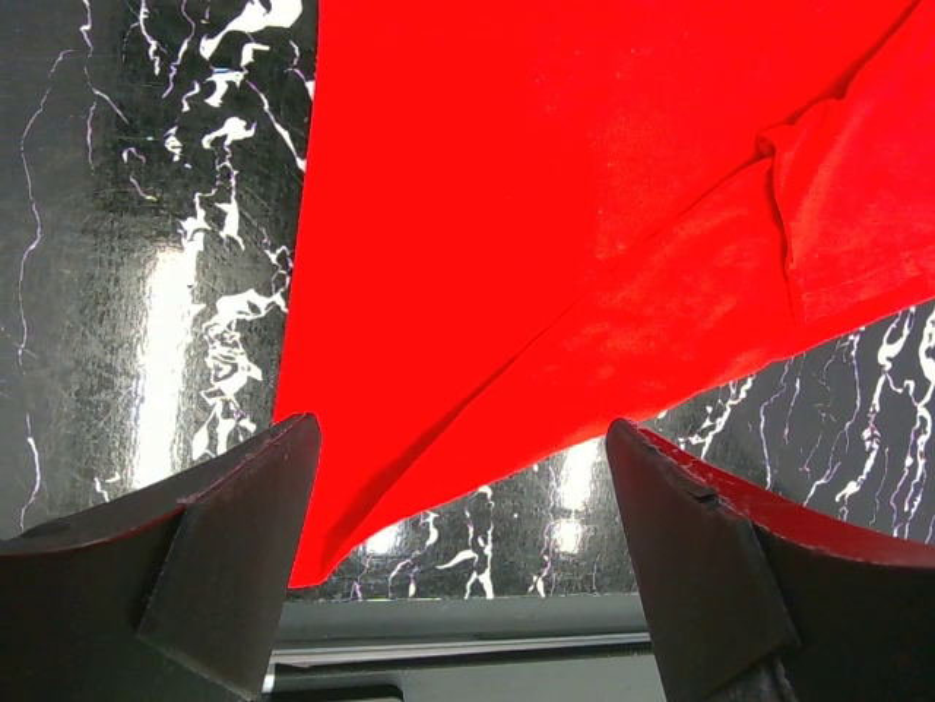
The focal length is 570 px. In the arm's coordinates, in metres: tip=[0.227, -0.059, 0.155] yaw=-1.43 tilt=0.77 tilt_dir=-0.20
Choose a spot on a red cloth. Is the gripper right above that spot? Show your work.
Red cloth: at (582, 212)
Where the gripper would land: (375, 352)
Offset right in the image: about 0.110 m
Offset up in the image: about 0.072 m
Image right, in the arm's axes = (cos(yaw), sin(yaw)) = (cos(-1.43), sin(-1.43)) = (0.140, -0.990)
Image up, in the arm's axes = (-sin(yaw), cos(yaw)) = (0.990, 0.140)
Move = offset right * image right + offset up * image up = 0.110 * (0.140, -0.990) + 0.072 * (0.990, 0.140) = (0.087, -0.099) m
Target = tip + move = (0.227, -0.059) + (0.087, -0.099) = (0.314, -0.158) m
Length of the move = sqrt(0.087^2 + (-0.099)^2) = 0.132 m
Lined up (within 0.02 m)? 0.132 >= 0.02, so no
